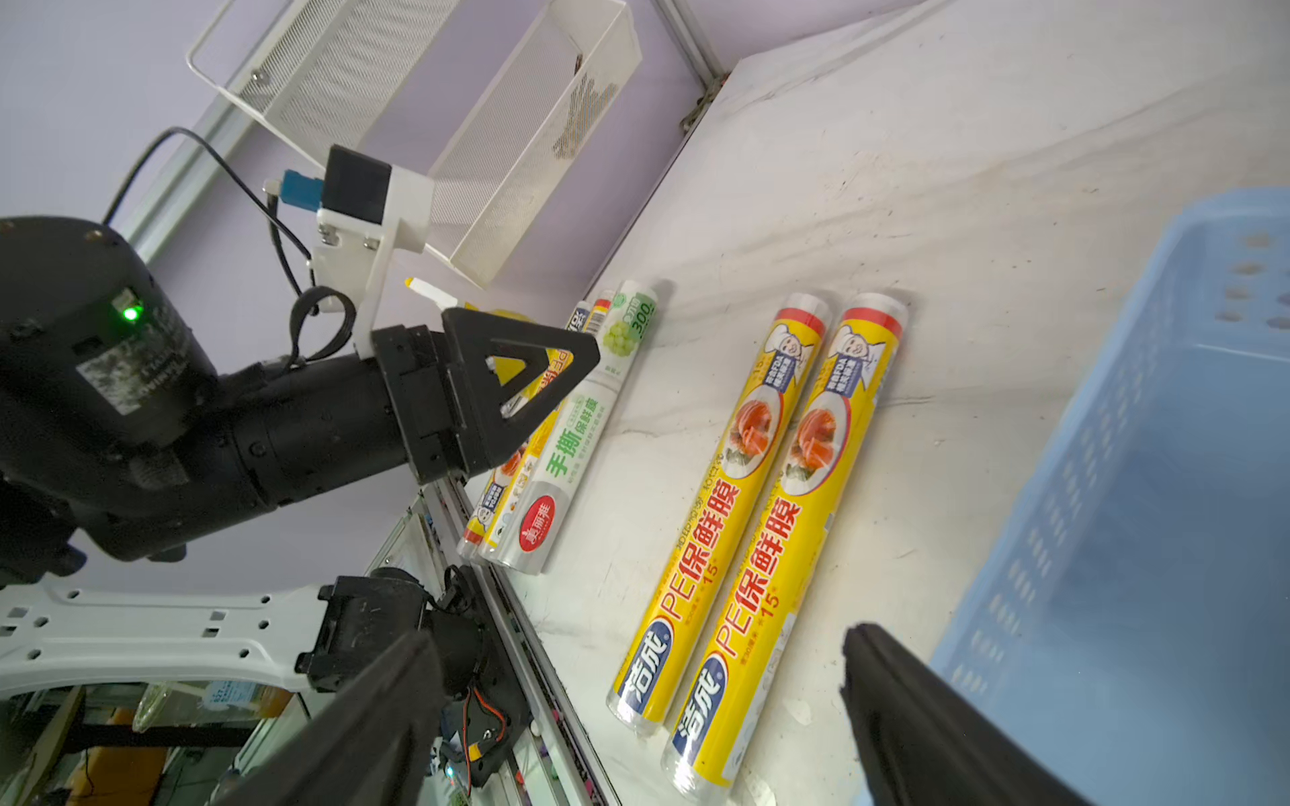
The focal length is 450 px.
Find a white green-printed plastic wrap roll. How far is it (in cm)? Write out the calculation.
Pixel: (531, 524)
Edges: (509, 567), (639, 284)
Size in the image = sqrt((639 - 509)^2 + (567 - 284)^2) = 311 px
Physical size: about 30.3 cm
Depth = focal length * physical size / size in the image = 450 * 30.3 / 311 = 43.8 cm
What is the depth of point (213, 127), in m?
0.470
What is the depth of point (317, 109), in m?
0.426
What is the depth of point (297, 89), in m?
0.416
